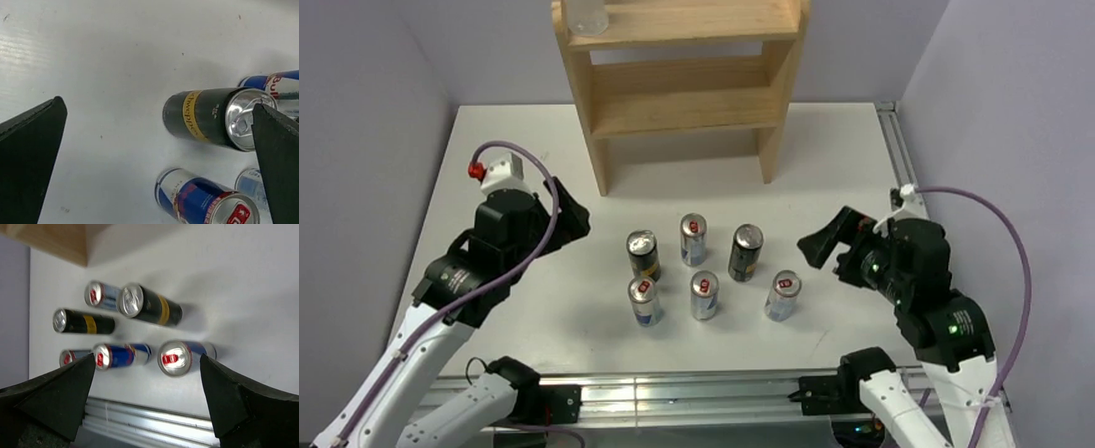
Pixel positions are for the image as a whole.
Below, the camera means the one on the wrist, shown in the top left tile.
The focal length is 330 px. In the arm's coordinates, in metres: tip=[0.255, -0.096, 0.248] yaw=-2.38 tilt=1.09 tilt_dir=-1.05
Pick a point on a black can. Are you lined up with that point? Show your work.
Black can: at (210, 116)
Where the gripper would land, going straight down: (74, 114)
Error right in the picture ~ 0.097 m
Error up in the picture ~ -0.001 m
Picture right, in the arm's axes = (cos(yaw), sin(yaw)) = (cos(-2.38), sin(-2.38)) = (-0.724, -0.690)
Picture up, in the arm's axes = (-sin(yaw), cos(yaw)) = (0.690, -0.724)
Move = error right * picture right + error up * picture up = 0.097 * (-0.724, -0.690) + (-0.001) * (0.690, -0.724) = (-0.071, -0.066) m
Target = tip + move = (0.255, -0.096) + (-0.071, -0.066) = (0.184, -0.162) m
Distance to move = sqrt((-0.071)**2 + (-0.066)**2) = 0.097 m
Lined up (within 0.02 m)? 0.097 >= 0.02, so no
